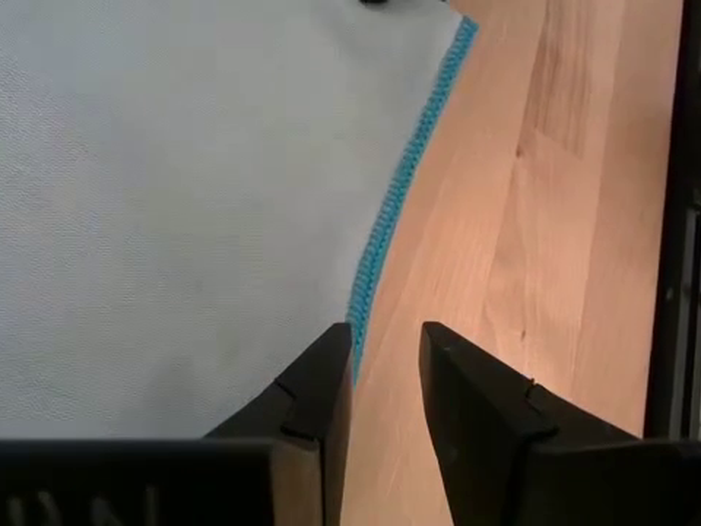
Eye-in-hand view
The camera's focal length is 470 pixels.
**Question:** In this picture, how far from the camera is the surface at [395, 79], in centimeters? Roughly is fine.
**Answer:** approximately 17 cm

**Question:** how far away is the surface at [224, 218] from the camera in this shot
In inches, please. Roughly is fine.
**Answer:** approximately 5 in

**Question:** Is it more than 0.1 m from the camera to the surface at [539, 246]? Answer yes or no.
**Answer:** yes

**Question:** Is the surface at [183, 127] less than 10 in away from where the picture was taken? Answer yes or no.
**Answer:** yes

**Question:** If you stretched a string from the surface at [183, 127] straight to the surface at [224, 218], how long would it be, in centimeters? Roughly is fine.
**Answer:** approximately 3 cm

